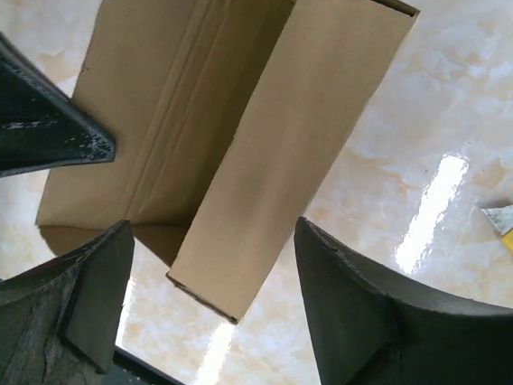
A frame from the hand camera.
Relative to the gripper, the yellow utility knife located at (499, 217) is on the right.
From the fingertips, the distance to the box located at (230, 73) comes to 10.8cm.
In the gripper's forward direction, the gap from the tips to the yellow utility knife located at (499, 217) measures 4.8cm.
